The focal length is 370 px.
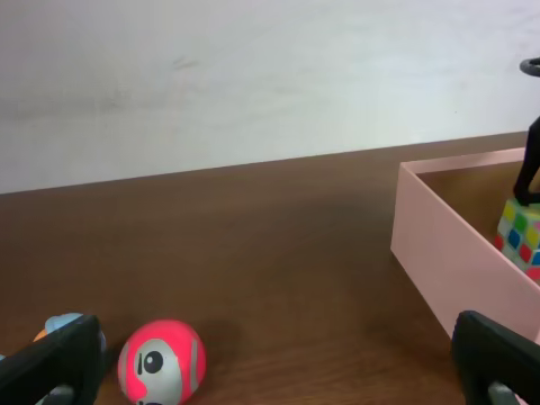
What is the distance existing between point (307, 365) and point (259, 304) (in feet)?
0.257

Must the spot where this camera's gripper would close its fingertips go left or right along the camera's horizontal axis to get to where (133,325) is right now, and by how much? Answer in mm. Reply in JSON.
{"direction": "left", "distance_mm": 125}

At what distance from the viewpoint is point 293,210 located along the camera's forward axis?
1.574 ft

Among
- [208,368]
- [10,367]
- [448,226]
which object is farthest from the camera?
[208,368]

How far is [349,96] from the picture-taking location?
600 mm

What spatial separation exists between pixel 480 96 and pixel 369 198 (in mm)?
331

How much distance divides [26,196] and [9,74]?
0.185 metres

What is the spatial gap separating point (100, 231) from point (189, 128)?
0.214 metres

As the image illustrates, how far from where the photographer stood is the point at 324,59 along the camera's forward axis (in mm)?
569

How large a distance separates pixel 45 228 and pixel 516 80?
0.786 m

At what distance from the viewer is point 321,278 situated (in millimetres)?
361

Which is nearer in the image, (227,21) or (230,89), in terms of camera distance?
(227,21)

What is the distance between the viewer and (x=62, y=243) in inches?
18.25

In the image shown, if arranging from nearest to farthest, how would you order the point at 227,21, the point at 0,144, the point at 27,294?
the point at 27,294, the point at 227,21, the point at 0,144

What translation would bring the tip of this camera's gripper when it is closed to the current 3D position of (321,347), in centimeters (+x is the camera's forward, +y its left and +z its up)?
(19.5, -3.9, -8.2)

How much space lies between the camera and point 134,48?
53.3 centimetres

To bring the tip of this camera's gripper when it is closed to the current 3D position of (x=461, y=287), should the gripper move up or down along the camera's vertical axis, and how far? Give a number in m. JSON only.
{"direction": "down", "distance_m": 0.026}

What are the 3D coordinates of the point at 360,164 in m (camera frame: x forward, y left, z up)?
(0.584, -0.146, 0.061)

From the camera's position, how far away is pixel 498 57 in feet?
1.968

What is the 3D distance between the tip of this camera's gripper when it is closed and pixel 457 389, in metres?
0.221

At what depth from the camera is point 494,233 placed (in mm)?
380

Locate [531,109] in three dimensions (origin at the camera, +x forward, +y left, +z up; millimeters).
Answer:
(650, -482, 171)

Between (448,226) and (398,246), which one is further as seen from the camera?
(398,246)

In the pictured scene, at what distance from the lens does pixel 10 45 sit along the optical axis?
0.514 m

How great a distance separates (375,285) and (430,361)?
89 mm

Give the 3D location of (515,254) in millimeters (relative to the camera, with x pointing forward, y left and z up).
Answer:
(330, -229, -49)

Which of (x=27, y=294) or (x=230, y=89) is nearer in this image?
(x=27, y=294)
